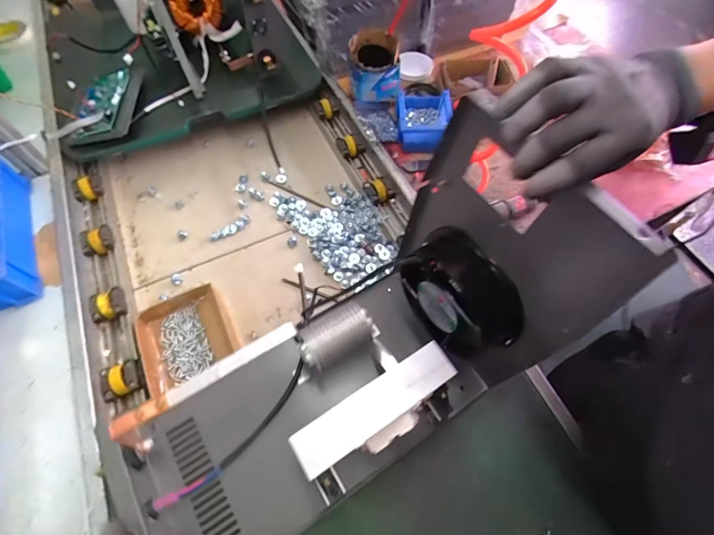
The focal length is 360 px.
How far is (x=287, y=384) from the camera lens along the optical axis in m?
0.529

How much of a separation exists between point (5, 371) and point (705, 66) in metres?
0.914

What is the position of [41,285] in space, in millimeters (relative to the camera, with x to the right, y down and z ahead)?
(-546, 31, 622)

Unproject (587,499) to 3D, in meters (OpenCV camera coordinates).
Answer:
(0.309, 0.312, 0.482)

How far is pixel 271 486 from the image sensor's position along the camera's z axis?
1.547ft

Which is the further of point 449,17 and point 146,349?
point 449,17

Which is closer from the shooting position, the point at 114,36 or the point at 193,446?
the point at 193,446

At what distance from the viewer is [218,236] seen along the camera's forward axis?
29.72 inches

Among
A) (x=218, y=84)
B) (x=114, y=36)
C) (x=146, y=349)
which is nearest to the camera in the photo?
(x=146, y=349)

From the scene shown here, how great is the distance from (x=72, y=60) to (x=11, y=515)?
1002mm

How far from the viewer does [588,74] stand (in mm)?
241

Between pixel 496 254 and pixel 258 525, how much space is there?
0.467m

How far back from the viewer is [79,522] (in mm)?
472

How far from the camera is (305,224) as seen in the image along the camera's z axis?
2.520ft

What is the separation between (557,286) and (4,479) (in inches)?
31.88

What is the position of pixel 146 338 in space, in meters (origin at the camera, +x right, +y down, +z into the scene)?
(-0.378, 0.128, 0.644)

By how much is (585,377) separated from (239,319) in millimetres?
583

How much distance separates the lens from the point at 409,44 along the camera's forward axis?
99.4 cm

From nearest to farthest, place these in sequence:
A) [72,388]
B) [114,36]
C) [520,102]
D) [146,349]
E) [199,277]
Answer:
[520,102] < [72,388] < [146,349] < [199,277] < [114,36]

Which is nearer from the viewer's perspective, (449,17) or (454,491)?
(454,491)

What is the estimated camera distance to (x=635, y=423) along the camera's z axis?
51.6 cm

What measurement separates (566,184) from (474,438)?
386 millimetres

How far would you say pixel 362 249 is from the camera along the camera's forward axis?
29.02 inches
